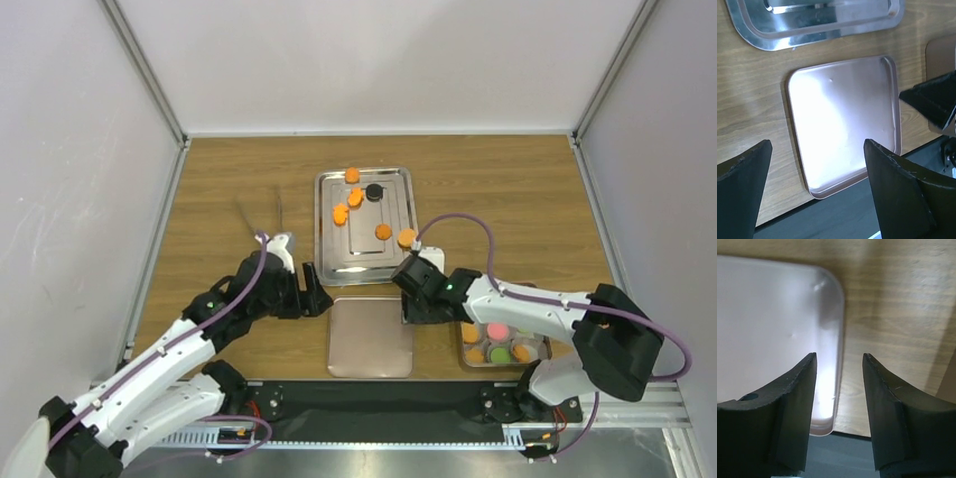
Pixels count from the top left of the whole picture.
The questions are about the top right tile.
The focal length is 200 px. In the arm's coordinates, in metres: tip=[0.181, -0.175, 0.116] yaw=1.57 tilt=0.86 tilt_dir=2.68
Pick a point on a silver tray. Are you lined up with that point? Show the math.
Silver tray: pixel (807, 34)
Going straight down, the gripper lands at: (777, 124)
Gap right in the image ~ 0.040 m
Gap up in the image ~ 0.112 m
Image right, in the arm's axes = (cos(yaw), sin(yaw)) = (cos(1.57), sin(1.57)) = (0.001, 1.000)
Image up, in the arm's axes = (-sin(yaw), cos(yaw)) = (-1.000, 0.001)
Move = gap right * image right + gap up * image up = 0.040 * (0.001, 1.000) + 0.112 * (-1.000, 0.001) = (-0.112, 0.040) m
Target = tip + move = (0.181, -0.175) + (-0.112, 0.040) = (0.069, -0.135) m
Distance to move = sqrt((-0.112)**2 + 0.040**2) = 0.119 m
Lined up (within 0.02 m)? 0.119 >= 0.02, so no
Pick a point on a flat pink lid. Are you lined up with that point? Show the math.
Flat pink lid: pixel (847, 114)
Going straight down, the gripper lands at: (777, 124)
Gap right in the image ~ 0.109 m
Gap up in the image ~ 0.007 m
Image right, in the arm's axes = (cos(yaw), sin(yaw)) = (cos(1.57), sin(1.57)) = (0.001, 1.000)
Image up, in the arm's axes = (-sin(yaw), cos(yaw)) = (-1.000, 0.001)
Move = gap right * image right + gap up * image up = 0.109 * (0.001, 1.000) + 0.007 * (-1.000, 0.001) = (-0.007, 0.109) m
Target = tip + move = (0.181, -0.175) + (-0.007, 0.109) = (0.174, -0.066) m
Distance to move = sqrt((-0.007)**2 + 0.109**2) = 0.109 m
Lined up (within 0.02 m)? 0.109 >= 0.02, so no
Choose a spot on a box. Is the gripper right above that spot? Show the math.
Box: pixel (944, 50)
Going straight down, the gripper lands at: (777, 124)
Gap right in the image ~ 0.278 m
Gap up in the image ~ 0.110 m
Image right, in the arm's axes = (cos(yaw), sin(yaw)) = (cos(1.57), sin(1.57)) = (0.001, 1.000)
Image up, in the arm's axes = (-sin(yaw), cos(yaw)) = (-1.000, 0.001)
Move = gap right * image right + gap up * image up = 0.278 * (0.001, 1.000) + 0.110 * (-1.000, 0.001) = (-0.110, 0.278) m
Target = tip + move = (0.181, -0.175) + (-0.110, 0.278) = (0.071, 0.103) m
Distance to move = sqrt((-0.110)**2 + 0.278**2) = 0.299 m
Lined up (within 0.02 m)? 0.299 >= 0.02, so no
